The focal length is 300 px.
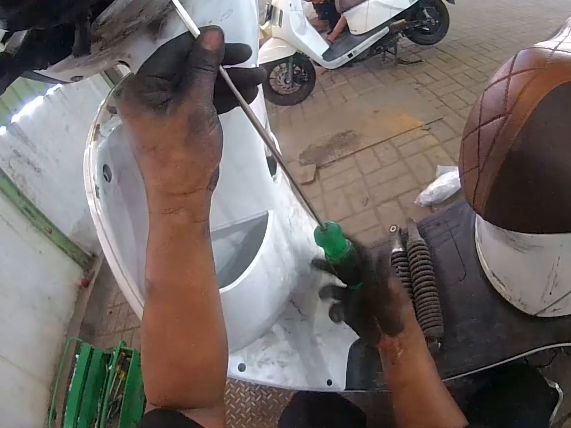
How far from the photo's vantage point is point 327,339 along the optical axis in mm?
544

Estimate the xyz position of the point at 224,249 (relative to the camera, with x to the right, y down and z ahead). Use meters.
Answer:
(-0.083, 0.047, 0.400)

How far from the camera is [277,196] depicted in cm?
38.1

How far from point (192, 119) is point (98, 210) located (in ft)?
0.371

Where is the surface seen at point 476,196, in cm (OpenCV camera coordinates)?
(26.0, -2.4, 35.2)

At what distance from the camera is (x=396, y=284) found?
309 millimetres

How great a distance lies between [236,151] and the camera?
313mm

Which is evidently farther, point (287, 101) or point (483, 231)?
point (287, 101)

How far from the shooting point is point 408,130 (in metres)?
1.524

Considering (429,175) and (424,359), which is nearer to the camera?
(424,359)

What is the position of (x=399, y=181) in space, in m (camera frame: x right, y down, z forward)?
(0.511, -0.146, 1.284)

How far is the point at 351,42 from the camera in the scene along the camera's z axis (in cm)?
200.1

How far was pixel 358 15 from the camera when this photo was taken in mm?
1858

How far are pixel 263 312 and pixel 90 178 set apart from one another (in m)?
0.263

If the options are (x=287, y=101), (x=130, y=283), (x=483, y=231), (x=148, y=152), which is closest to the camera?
(x=148, y=152)

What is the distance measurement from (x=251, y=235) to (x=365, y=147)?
1.351 meters

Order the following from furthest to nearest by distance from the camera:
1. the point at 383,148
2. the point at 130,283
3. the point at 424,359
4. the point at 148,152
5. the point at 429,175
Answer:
the point at 383,148 > the point at 429,175 > the point at 424,359 > the point at 130,283 > the point at 148,152

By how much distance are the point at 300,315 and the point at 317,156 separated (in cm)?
134.2

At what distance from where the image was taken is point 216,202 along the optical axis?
13.23 inches

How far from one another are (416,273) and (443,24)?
2.560 meters

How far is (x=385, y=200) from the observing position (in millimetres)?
1266

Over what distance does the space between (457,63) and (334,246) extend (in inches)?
88.27

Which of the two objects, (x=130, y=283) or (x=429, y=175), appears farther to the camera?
(x=429, y=175)
